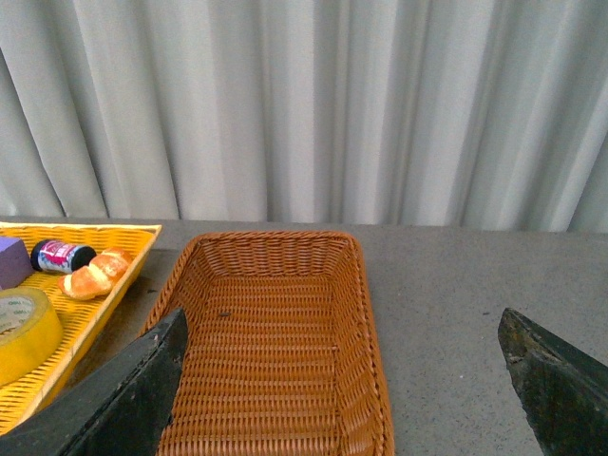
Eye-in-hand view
Depth comparison of the spot at (272, 165) and the spot at (550, 72): the farther is the spot at (272, 165).
A straight line from the spot at (540, 439) to the spot at (153, 113) would be 68 centimeters long.
Weighing the spot at (513, 292) against the spot at (153, 113) for camera distance, the nearer is the spot at (513, 292).
Comparing how far the spot at (271, 68) and the spot at (540, 439) are from the camera, the nearer is the spot at (540, 439).
The range from the camera to the spot at (480, 262) is 62 centimeters.
